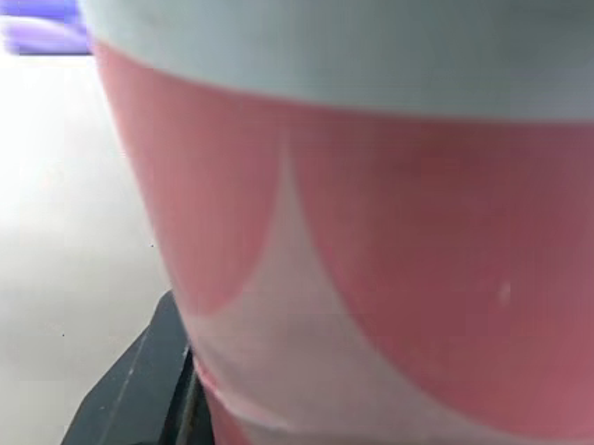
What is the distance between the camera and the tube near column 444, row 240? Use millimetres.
49
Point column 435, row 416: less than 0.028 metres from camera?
no
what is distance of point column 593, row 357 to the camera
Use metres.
0.053
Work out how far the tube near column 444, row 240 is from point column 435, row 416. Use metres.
0.020
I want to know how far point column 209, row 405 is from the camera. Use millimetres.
66
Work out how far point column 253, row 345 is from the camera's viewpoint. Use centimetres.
6.0
